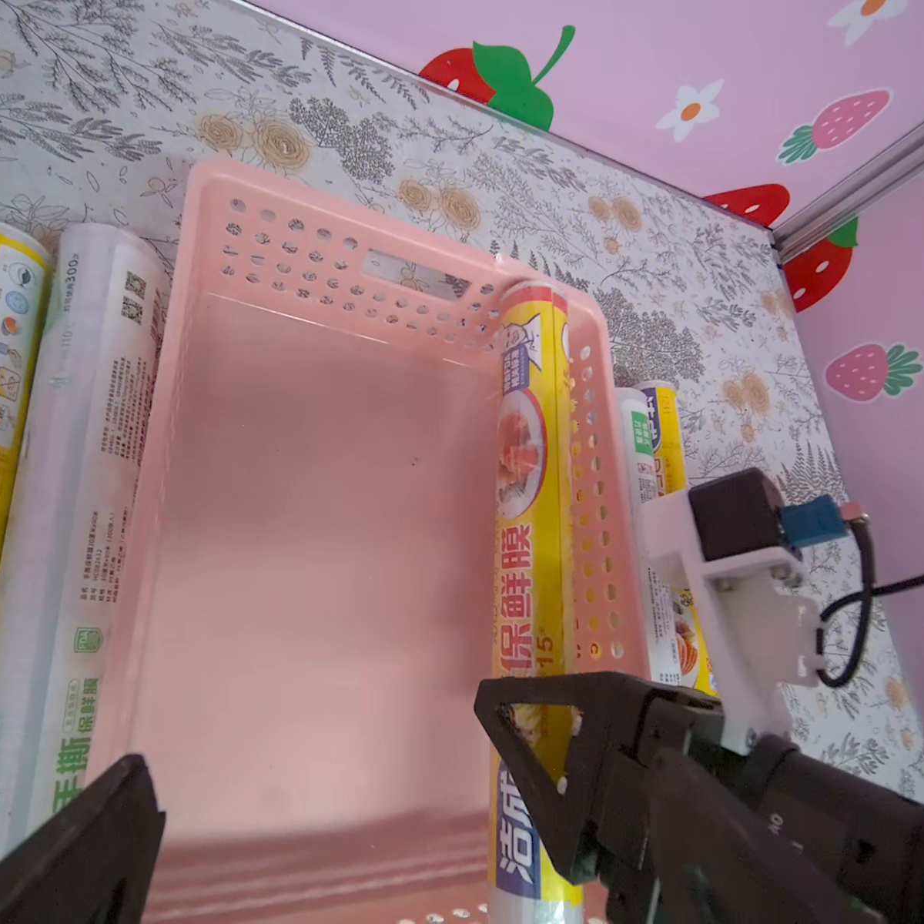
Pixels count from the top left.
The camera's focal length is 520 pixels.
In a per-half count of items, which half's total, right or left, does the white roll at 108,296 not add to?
right

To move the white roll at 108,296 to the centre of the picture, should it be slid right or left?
right

